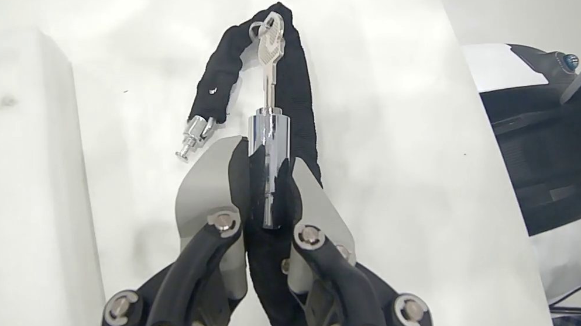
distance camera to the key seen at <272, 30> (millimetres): 131
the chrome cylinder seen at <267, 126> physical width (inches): 0.6
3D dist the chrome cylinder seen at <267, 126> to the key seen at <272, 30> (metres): 0.048
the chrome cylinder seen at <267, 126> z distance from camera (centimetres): 12.2
